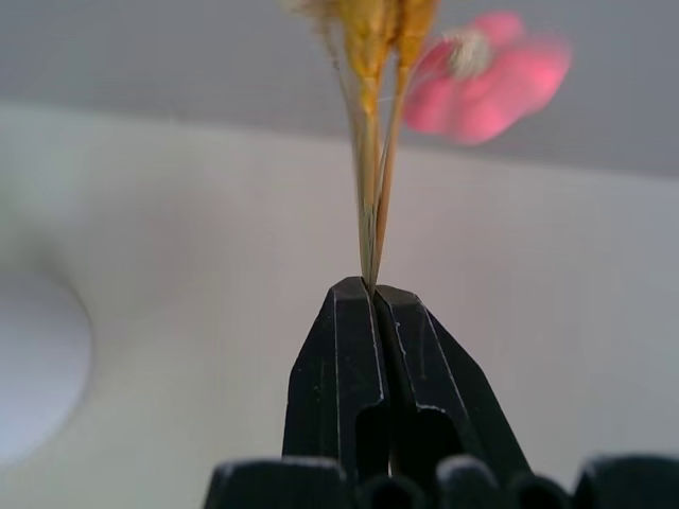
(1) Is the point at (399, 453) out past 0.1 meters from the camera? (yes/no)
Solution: no
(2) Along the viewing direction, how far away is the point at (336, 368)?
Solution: 0.065 meters
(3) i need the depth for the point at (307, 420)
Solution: 0.059 meters
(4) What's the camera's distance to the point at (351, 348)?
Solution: 0.068 meters
